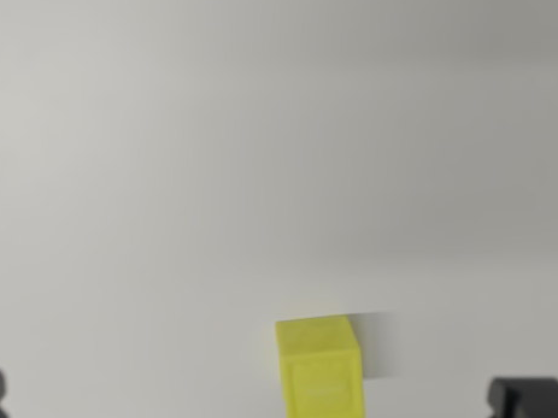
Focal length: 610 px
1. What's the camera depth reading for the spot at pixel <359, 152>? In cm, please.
Estimated at 42.4 cm.
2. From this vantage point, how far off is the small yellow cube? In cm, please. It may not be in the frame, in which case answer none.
Its depth is about 41.4 cm.
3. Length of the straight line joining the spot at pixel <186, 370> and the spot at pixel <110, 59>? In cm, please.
Estimated: 23.3 cm.
